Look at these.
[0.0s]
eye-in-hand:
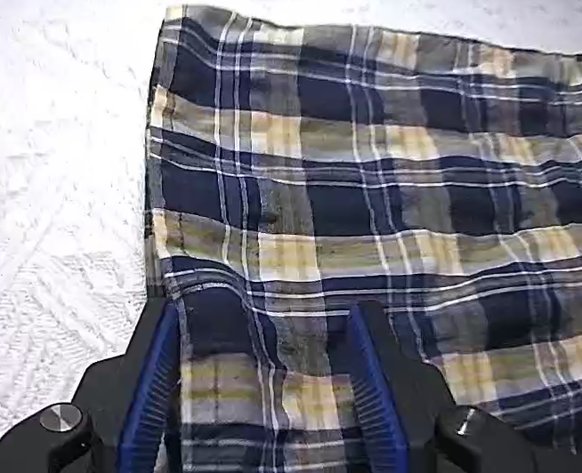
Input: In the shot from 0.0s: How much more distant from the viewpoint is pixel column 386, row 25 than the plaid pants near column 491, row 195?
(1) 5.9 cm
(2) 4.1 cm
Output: 1
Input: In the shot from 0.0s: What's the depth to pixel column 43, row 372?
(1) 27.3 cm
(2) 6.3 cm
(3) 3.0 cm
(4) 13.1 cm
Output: 4
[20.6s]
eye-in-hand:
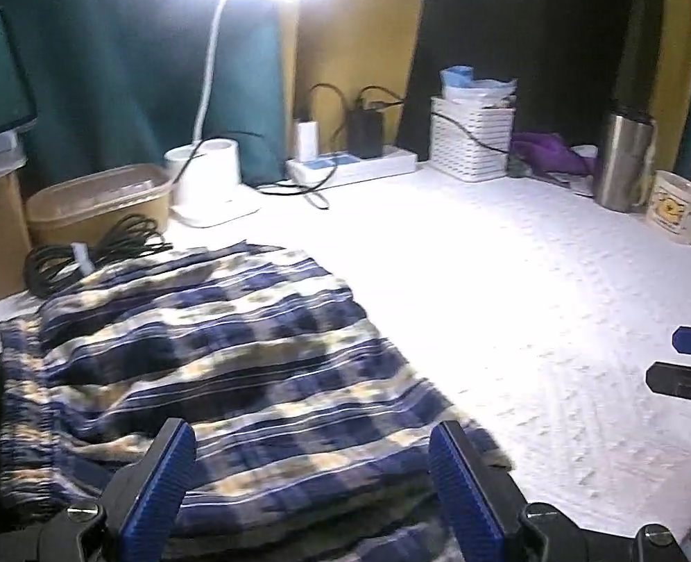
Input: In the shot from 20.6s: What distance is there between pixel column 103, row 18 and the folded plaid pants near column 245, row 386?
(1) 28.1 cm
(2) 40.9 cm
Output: 2
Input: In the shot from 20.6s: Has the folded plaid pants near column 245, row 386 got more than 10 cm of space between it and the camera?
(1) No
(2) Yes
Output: 2
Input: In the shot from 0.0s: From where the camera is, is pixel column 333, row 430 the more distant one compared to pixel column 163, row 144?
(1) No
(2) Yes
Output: 1
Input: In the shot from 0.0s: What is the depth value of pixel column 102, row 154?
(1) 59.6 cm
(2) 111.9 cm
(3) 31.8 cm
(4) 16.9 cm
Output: 4
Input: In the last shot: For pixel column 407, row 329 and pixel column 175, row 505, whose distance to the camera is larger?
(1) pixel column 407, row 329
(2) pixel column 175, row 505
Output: 1
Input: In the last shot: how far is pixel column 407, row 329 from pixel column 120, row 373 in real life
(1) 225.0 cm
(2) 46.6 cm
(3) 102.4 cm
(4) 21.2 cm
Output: 4
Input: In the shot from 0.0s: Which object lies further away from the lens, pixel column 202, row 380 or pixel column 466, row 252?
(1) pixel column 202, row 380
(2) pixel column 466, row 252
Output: 2
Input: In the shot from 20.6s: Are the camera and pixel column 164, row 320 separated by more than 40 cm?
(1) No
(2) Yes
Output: 1
